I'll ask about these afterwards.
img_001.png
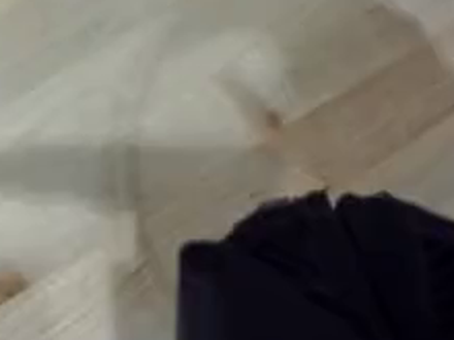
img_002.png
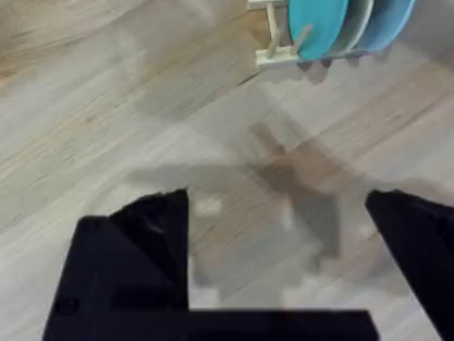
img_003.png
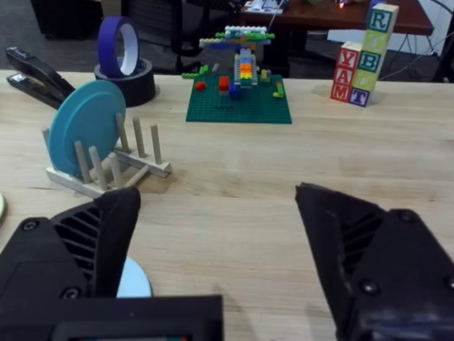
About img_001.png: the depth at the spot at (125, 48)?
41.3 centimetres
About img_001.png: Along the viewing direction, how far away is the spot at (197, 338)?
14.2 centimetres
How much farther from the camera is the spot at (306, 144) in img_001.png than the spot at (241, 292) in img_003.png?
11.4 centimetres
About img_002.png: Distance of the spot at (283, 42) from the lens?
44.3 centimetres
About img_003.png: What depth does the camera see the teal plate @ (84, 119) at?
36.0 centimetres
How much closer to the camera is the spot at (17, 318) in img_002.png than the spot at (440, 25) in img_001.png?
5.9 centimetres
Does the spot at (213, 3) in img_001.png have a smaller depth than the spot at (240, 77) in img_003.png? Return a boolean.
True
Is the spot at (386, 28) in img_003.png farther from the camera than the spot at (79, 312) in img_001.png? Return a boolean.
True
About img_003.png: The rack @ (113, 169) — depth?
39.1 centimetres
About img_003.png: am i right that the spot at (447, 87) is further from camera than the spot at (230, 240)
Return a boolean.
True
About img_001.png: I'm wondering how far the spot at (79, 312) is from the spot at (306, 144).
15.5 centimetres
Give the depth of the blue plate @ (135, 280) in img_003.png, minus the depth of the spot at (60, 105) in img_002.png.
-10.7 centimetres
